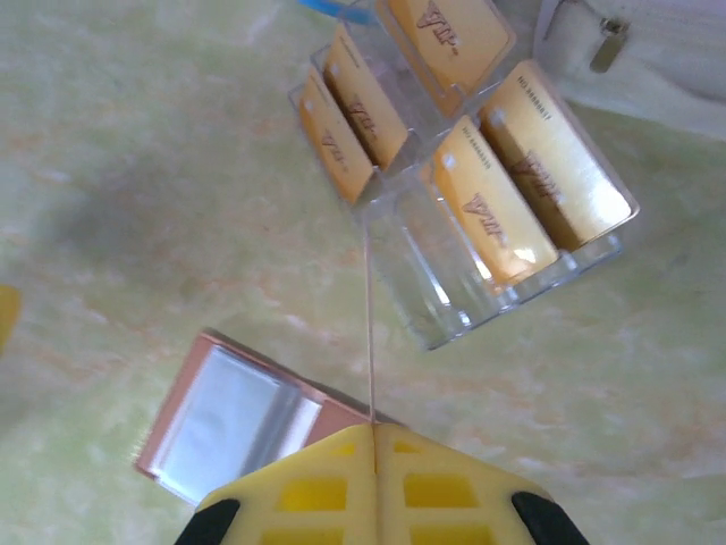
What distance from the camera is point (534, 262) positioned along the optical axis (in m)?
0.217

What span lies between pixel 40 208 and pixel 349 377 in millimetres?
283

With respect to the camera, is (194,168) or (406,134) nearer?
(406,134)

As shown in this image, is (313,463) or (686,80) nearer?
(313,463)

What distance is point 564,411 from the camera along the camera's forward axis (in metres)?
0.280

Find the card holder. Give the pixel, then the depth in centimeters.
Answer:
(233, 420), 29.2 centimeters

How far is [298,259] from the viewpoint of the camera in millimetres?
317

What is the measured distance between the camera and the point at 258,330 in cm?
31.2

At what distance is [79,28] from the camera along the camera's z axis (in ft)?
1.224

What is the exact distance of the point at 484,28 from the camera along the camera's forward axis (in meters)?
0.209

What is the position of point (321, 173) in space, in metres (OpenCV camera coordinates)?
(-0.033, -0.074, 0.325)

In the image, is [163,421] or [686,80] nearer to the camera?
[686,80]

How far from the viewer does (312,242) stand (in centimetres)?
31.8

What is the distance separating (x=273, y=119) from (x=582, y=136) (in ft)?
0.747

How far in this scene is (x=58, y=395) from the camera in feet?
1.057

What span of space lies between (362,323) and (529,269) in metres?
0.124

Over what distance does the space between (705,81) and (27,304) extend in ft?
1.562

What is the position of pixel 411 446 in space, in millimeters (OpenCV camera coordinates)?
(8, 31, 80)

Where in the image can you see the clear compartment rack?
(454, 301)
